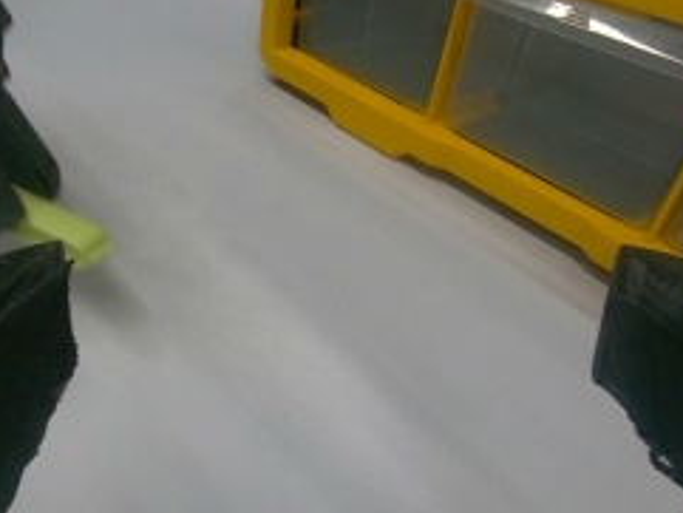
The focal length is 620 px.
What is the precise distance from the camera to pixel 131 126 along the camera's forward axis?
33.5 cm

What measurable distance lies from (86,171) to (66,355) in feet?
0.76

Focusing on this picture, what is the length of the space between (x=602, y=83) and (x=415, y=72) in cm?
9.9

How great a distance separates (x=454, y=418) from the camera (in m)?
0.21

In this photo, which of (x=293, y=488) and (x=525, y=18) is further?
(x=525, y=18)

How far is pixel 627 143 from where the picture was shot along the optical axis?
269mm

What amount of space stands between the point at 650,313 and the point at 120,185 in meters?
0.25

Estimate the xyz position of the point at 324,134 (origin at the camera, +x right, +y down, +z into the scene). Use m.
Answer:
(-0.011, -0.071, 0.360)

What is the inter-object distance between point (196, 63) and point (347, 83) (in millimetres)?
121

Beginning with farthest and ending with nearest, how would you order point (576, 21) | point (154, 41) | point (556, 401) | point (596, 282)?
point (154, 41) → point (596, 282) → point (576, 21) → point (556, 401)

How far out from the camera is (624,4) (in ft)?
0.80

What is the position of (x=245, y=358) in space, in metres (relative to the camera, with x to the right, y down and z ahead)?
(-0.035, 0.036, 0.218)

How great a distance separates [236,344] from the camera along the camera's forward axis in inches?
8.73

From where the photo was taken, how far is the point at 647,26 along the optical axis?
24.2cm

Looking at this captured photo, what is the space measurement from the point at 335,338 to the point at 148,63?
0.27 metres

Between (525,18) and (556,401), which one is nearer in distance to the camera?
(556,401)

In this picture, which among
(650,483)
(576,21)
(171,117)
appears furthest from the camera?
(171,117)

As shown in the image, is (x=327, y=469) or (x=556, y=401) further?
(x=556, y=401)

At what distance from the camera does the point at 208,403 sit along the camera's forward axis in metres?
0.20

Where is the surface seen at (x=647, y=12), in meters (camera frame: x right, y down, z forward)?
(0.113, -0.091, 0.241)

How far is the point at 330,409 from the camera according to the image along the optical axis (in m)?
0.21

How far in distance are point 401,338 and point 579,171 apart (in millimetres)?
120

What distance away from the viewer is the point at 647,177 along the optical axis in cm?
26.9
